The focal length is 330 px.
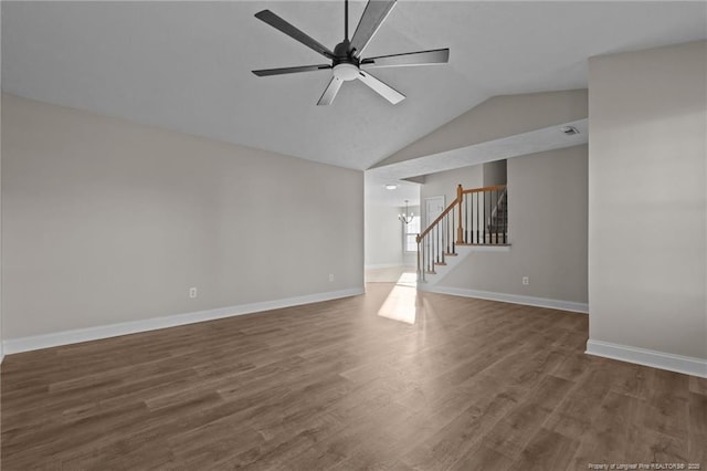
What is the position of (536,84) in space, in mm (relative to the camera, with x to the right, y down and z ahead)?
(2229, -1839, 3973)

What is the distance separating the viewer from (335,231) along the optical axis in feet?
20.4

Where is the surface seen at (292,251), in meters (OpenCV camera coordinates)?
(-1.04, 0.27, 5.54)

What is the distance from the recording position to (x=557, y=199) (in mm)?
5391

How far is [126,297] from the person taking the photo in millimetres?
3885

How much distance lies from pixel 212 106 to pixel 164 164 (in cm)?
100

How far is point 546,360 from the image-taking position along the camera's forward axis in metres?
3.00

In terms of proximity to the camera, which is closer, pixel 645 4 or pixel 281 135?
pixel 645 4

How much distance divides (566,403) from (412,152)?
432 cm

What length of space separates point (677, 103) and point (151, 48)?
4.69 meters

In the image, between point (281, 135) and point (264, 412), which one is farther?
point (281, 135)

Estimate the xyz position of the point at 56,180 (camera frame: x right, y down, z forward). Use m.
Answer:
(-3.18, -0.59, 3.49)

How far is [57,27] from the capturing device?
2.64 m

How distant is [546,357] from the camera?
308 cm

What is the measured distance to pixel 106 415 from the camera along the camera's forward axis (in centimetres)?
212

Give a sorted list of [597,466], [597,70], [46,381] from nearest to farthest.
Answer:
[597,466], [46,381], [597,70]

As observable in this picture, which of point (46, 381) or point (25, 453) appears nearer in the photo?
point (25, 453)

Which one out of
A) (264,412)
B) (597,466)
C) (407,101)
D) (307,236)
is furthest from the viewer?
(307,236)

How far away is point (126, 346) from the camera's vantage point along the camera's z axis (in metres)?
3.44

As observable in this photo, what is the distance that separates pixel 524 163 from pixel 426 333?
148 inches

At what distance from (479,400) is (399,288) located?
518 cm

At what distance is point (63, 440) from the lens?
1.85 metres

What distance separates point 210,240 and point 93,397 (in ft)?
8.24
